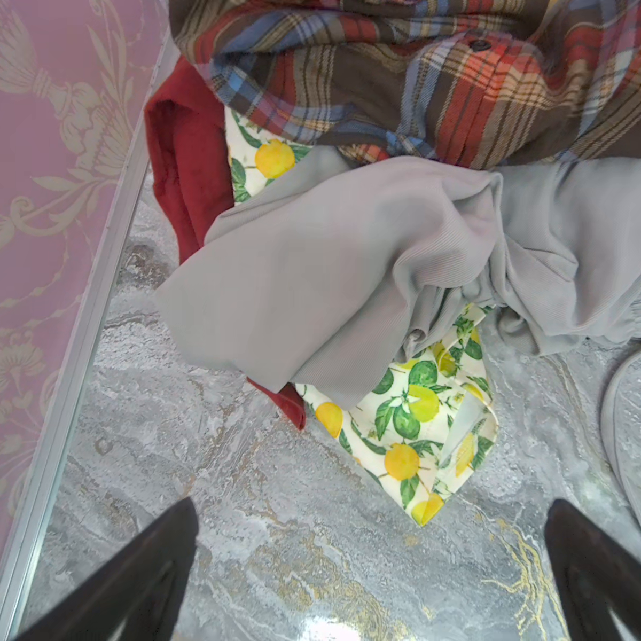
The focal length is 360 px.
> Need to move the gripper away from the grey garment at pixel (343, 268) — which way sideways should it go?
Right.
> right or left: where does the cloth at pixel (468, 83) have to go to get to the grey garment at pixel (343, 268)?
Left.
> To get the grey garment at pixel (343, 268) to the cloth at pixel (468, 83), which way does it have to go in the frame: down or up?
Up.
